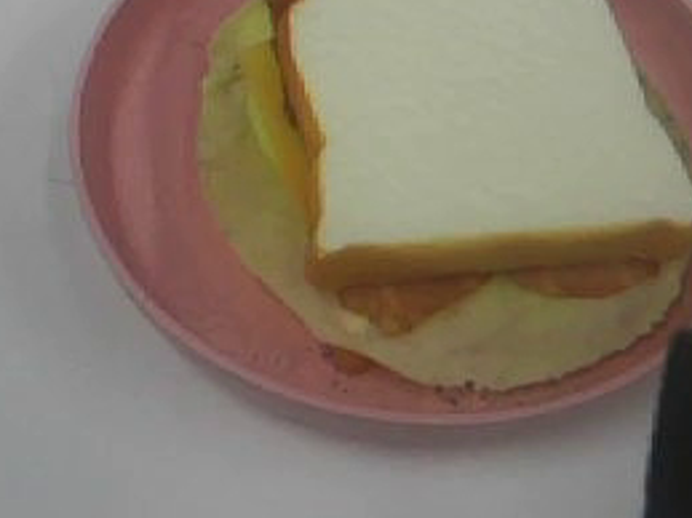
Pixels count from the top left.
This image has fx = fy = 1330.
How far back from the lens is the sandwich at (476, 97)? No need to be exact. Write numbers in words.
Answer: Thirty-nine centimetres
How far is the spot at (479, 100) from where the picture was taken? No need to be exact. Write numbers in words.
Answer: Thirty-eight centimetres
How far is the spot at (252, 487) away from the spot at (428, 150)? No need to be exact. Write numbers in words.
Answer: Ten centimetres
